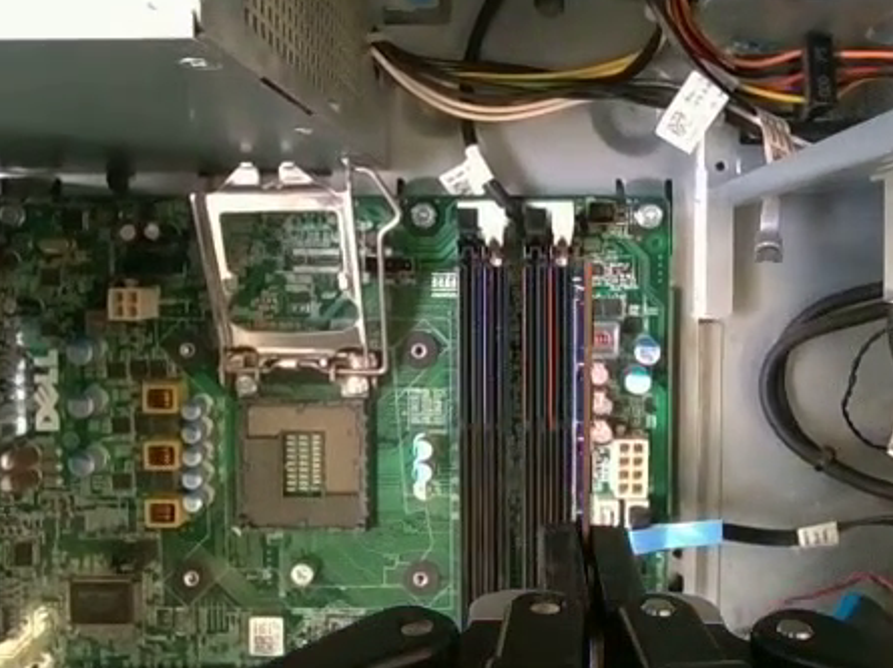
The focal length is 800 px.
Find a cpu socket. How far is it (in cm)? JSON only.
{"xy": [298, 468], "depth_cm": 25.6}
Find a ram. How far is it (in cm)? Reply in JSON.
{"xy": [582, 396], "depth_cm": 24.8}
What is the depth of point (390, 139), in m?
0.261
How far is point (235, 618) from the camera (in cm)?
25.9
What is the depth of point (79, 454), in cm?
25.4
